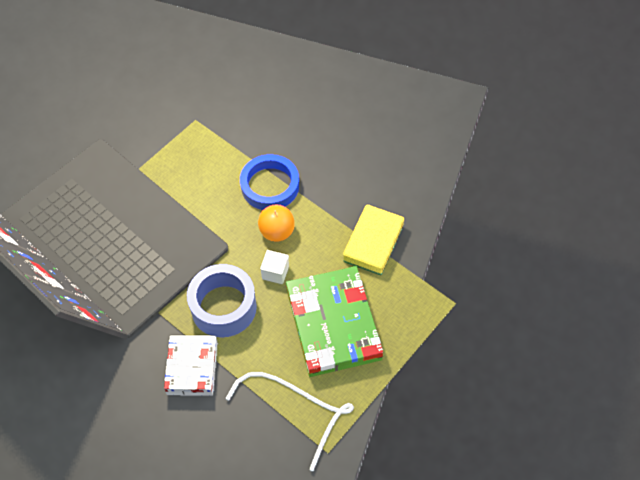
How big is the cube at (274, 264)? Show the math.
True span ~ 4.5 cm
Edge pixels: (271, 280), (278, 253)
Span in pixels = sqrt((278 - 271)**2 + (280 - 253)**2) = 28 px
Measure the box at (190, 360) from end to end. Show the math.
True span ~ 8.9 cm
Edge pixels: (189, 394), (191, 336)
Span in pixels = sqrt((191 - 189)**2 + (394 - 336)**2) = 58 px
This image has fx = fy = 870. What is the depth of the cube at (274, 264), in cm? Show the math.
Distance = focal length * true span / span in pixels = 870 * 4.5 / 28 = 139.8 cm
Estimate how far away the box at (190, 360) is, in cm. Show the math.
Distance = focal length * true span / span in pixels = 870 * 8.9 / 58 = 133.5 cm
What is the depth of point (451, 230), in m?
2.324
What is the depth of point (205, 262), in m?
1.404
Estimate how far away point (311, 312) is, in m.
1.335
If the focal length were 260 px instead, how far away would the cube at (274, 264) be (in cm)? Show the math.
Distance = focal length * true span / span in pixels = 260 * 4.5 / 28 = 41.8 cm
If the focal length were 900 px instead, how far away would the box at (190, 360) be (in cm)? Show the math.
Distance = focal length * true span / span in pixels = 900 * 8.9 / 58 = 138.1 cm
